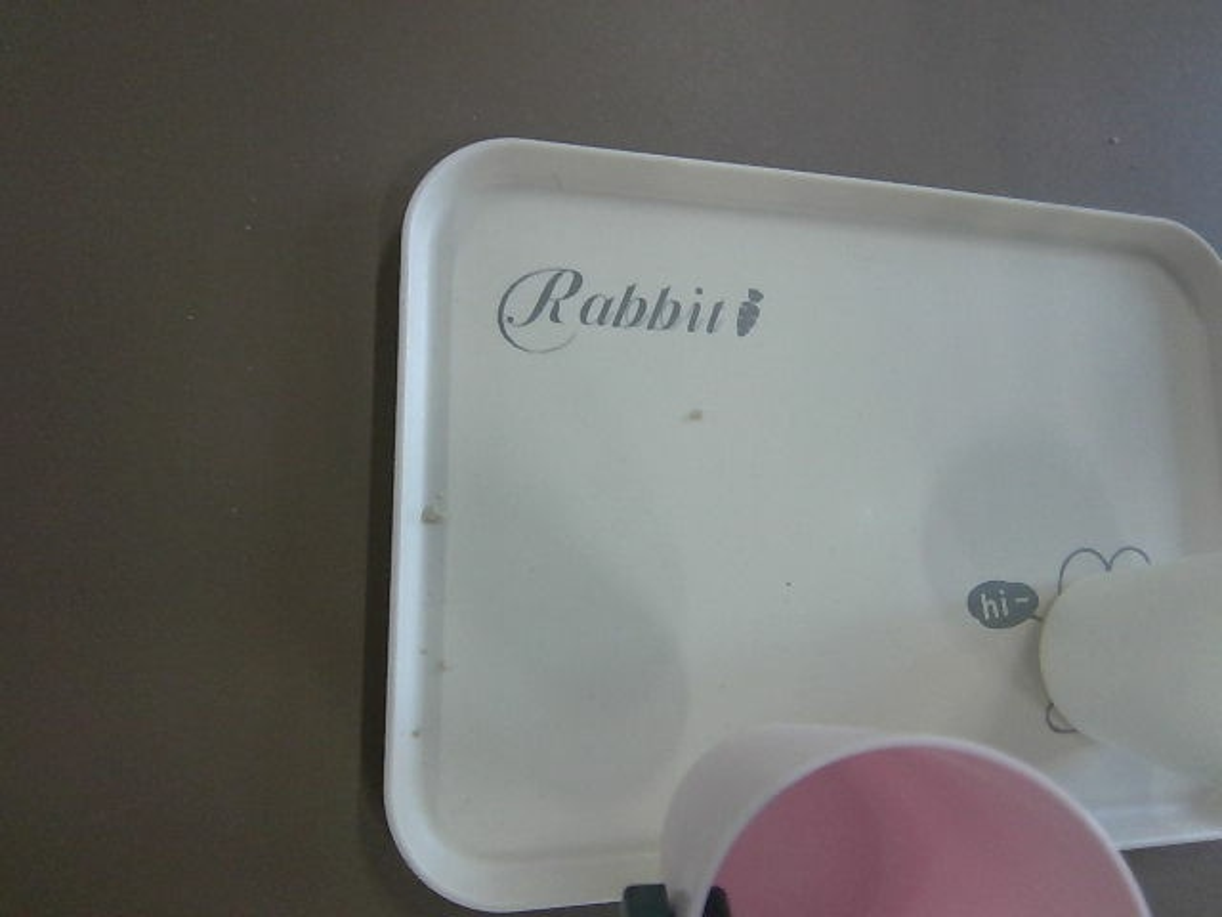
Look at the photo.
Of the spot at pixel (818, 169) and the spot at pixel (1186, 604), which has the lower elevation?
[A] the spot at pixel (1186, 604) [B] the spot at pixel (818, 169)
[B] the spot at pixel (818, 169)
